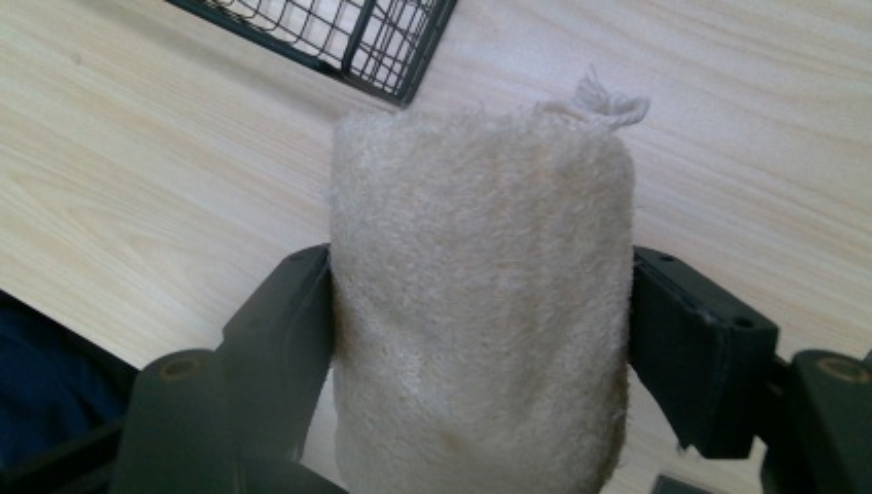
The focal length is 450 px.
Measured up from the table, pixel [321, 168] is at 0 centimetres.
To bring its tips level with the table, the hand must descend 10 centimetres.
